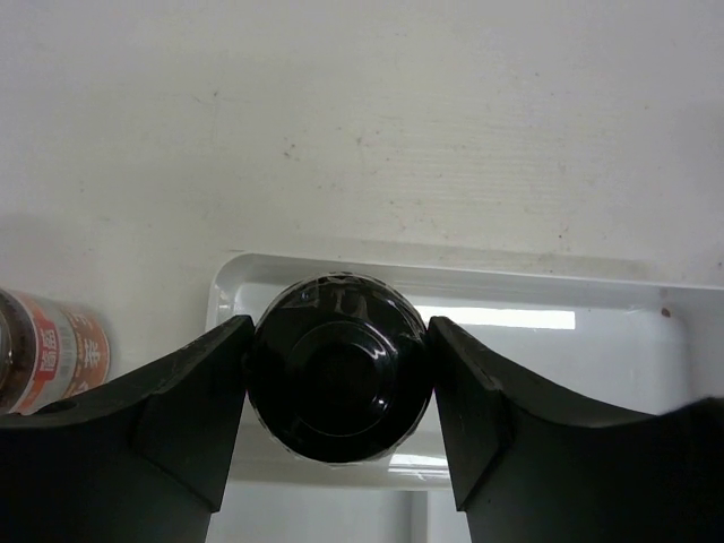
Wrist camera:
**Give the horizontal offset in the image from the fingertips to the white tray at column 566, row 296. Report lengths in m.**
0.124 m right

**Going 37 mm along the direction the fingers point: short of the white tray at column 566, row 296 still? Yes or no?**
yes

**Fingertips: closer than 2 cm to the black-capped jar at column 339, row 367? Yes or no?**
no

